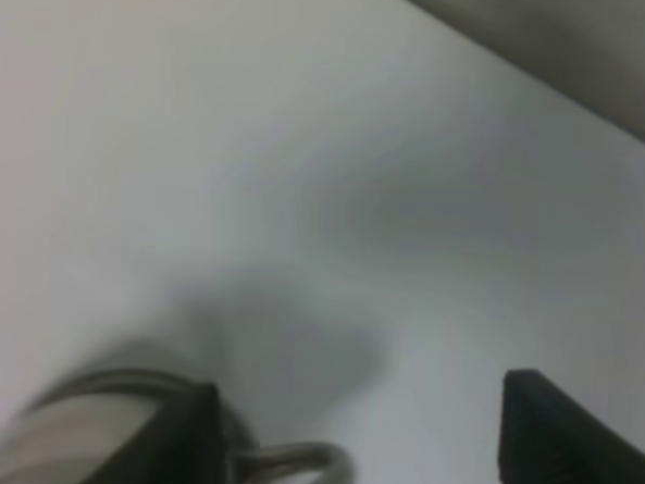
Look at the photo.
What's the spatial distance between the surface at (251, 233) and the surface at (449, 382)? Measure in centimetres.
10.7
distance the surface at (293, 275) and the surface at (277, 422)
Measure in centimetres.
6.0
Tell me the distance from the camera to the surface at (277, 422). Measure in centimetres.
27.3
From this vantage point, how far off is the surface at (611, 104)? Measure in centimetres.
34.7
What distance is the surface at (472, 120) from the camera at? Measure in centimetres.
30.0
Along the viewing direction, how far away is the surface at (251, 233)? Measure in centimetres.
27.6
how far is it the surface at (92, 118) to the surface at (611, 104)
Measure in centimetres.
25.6
